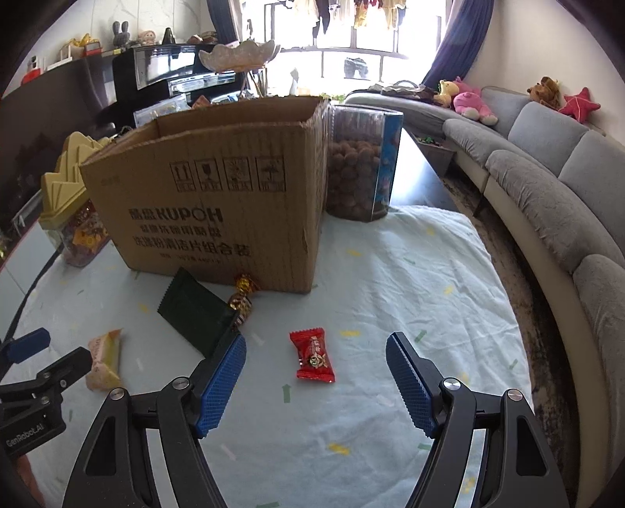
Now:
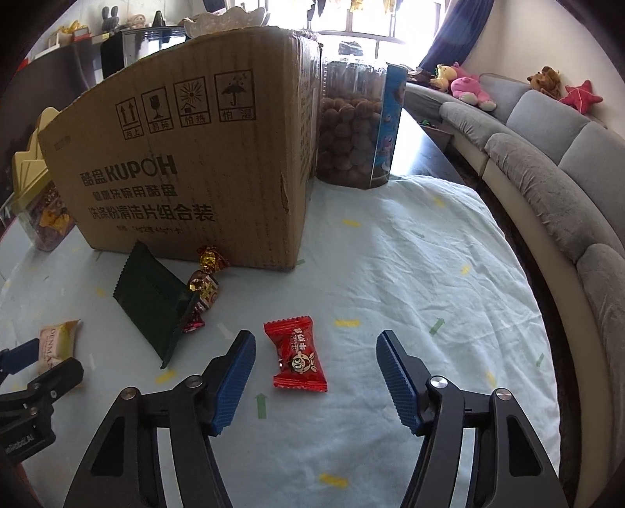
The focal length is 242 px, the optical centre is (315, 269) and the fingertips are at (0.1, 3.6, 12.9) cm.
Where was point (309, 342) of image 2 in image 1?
[322, 346]
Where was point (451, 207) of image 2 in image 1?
[440, 235]
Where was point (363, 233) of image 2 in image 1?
[364, 262]
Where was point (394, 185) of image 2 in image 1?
[392, 218]
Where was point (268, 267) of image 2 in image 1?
[290, 290]
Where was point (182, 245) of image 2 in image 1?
[221, 272]
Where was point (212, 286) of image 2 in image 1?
[247, 305]
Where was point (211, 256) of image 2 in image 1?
[246, 282]
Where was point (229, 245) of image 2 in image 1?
[260, 274]
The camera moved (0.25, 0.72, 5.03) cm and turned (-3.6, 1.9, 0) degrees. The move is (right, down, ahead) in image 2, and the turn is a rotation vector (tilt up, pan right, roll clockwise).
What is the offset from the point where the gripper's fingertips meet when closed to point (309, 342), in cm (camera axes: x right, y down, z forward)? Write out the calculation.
Match in image 1: (322, 346)
Lens distortion: too large to triangulate
Depth: about 12.2 cm
Right of the camera = (x - centre x) * depth / focal length = (309 - 315) * 12.2 / 242 = -0.3 cm
Down from the camera = (y - centre y) * depth / focal length = (342 - 269) * 12.2 / 242 = 3.7 cm
Offset = (right, down, depth) - fingertips = (-0.3, 3.7, 12.2) - (0.1, 3.6, 12.9) = (-0.4, 0.1, -0.7) cm
Between the fingers? yes
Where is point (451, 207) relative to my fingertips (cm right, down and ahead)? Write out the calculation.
Match in image 1: (440, 235)
Lens distortion: too large to triangulate
Depth: about 22.5 cm
Right of the camera: about 14.6 cm
Down from the camera: about -6.6 cm
Offset = (right, down, depth) - fingertips = (14.6, -6.6, 22.5) - (0.1, 3.6, 12.9) = (14.5, -10.2, 9.6) cm
Between the fingers? no
